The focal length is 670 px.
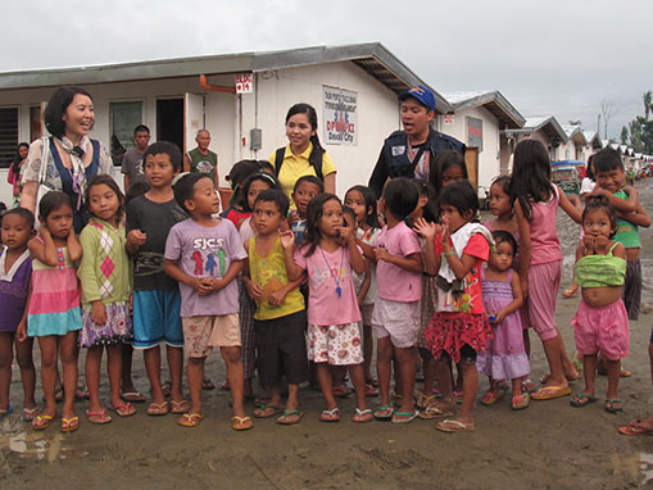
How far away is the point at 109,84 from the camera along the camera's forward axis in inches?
485

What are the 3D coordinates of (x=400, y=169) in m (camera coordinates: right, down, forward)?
(0.51, -0.52, 4.58)

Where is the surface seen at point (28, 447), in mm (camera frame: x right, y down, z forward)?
(-1553, 1057, 3593)

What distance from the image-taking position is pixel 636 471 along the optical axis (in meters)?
3.06

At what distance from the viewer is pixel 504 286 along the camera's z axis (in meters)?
4.02

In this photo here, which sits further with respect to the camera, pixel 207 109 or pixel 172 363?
pixel 207 109

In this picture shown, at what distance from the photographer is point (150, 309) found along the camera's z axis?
4026 millimetres

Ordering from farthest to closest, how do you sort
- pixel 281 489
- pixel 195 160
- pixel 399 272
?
pixel 195 160 → pixel 399 272 → pixel 281 489

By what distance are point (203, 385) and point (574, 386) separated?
8.21ft

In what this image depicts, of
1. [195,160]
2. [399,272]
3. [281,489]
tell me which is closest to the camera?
[281,489]

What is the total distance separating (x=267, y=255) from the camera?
156 inches

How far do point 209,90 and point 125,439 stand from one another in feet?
26.5

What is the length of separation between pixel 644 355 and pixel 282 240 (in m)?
3.06

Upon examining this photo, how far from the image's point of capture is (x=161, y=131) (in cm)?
1202

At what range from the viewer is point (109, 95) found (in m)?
12.4

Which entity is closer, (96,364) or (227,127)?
(96,364)

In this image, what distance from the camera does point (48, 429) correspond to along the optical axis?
12.6 feet

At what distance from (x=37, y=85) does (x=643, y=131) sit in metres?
76.9

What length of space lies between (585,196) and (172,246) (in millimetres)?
2832

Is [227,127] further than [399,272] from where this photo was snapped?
Yes

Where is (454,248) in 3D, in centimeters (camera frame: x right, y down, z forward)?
(71, 2, 368)

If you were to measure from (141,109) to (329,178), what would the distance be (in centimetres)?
837

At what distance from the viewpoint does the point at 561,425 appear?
368 cm
